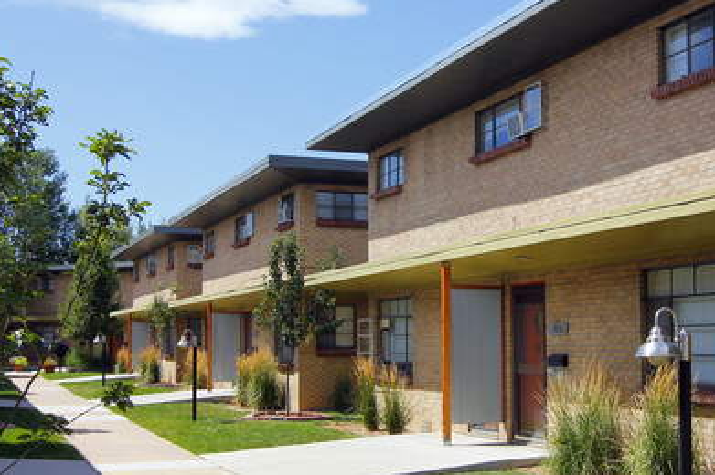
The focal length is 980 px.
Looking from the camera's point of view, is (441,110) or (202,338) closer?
(441,110)

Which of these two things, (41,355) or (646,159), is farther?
(646,159)

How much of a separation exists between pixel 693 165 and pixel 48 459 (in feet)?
31.2

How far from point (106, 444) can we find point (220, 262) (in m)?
15.2

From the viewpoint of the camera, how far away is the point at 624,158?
12.0 metres

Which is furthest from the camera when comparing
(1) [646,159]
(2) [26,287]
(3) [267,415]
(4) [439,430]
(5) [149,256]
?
(5) [149,256]

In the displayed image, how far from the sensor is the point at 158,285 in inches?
1563

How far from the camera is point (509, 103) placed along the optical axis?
1507 cm

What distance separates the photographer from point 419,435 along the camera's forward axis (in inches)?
633

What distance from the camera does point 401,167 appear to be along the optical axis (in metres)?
19.0

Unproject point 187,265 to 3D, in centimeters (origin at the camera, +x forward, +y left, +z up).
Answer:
(3660, 619, -105)

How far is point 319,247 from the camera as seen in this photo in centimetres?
2355

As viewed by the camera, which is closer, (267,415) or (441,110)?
(441,110)

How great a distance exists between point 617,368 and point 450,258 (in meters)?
2.82

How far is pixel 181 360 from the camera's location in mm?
35176

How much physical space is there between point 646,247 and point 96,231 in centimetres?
692

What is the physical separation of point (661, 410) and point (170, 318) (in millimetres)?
26436

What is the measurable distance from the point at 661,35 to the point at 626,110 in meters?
1.01

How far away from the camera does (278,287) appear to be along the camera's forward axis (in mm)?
20920

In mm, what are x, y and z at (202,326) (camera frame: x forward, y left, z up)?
(35815, 5552, -3191)

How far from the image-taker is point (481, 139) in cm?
1599

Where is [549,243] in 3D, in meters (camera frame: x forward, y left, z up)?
(10.97, -2.16, -0.07)

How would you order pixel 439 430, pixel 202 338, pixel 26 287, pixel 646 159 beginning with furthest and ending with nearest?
pixel 202 338, pixel 439 430, pixel 646 159, pixel 26 287
